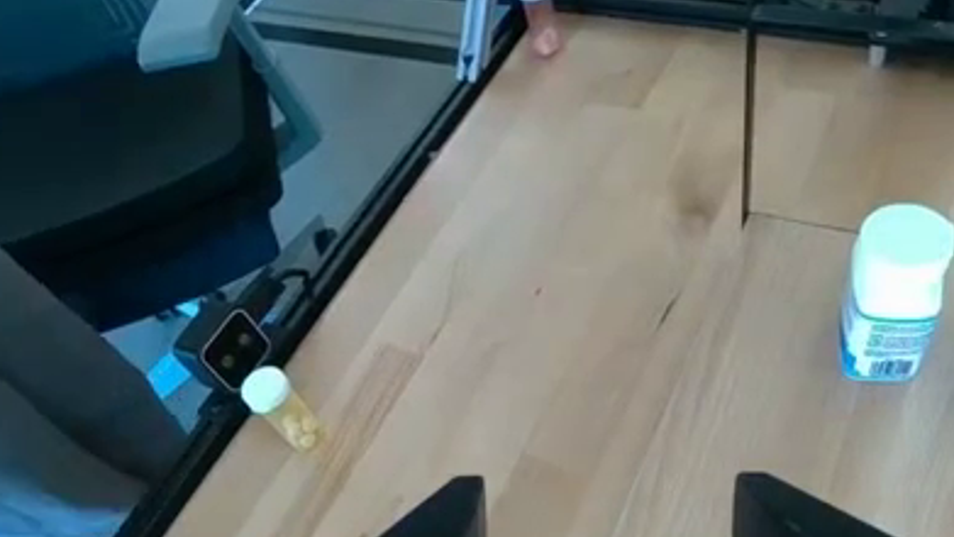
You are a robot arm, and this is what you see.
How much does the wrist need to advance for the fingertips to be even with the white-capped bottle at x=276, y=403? Around 32.8cm
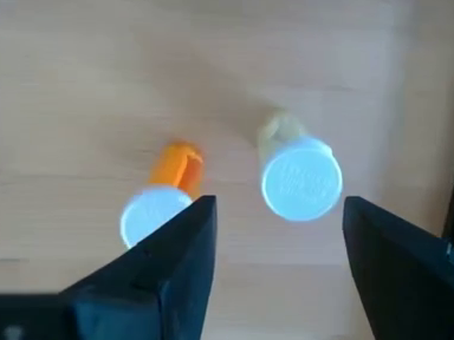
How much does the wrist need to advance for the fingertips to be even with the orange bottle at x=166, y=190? Around 1.9cm
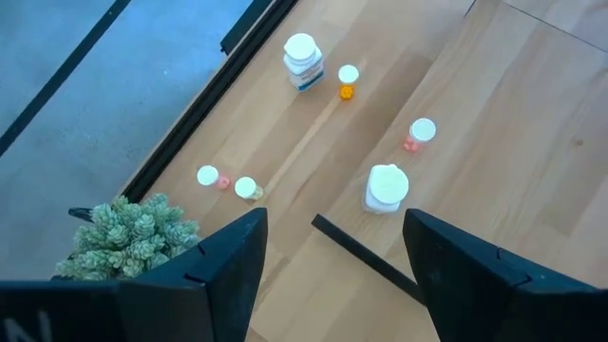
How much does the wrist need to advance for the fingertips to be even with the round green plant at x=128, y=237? Around 19.6cm
